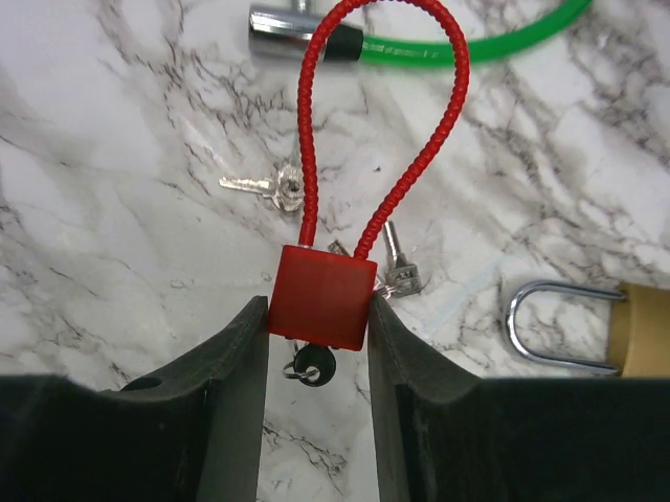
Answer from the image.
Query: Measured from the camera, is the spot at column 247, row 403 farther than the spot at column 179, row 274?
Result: nope
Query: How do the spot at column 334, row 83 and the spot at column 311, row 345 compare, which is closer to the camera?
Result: the spot at column 311, row 345
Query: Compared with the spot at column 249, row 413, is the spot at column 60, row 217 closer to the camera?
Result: nope
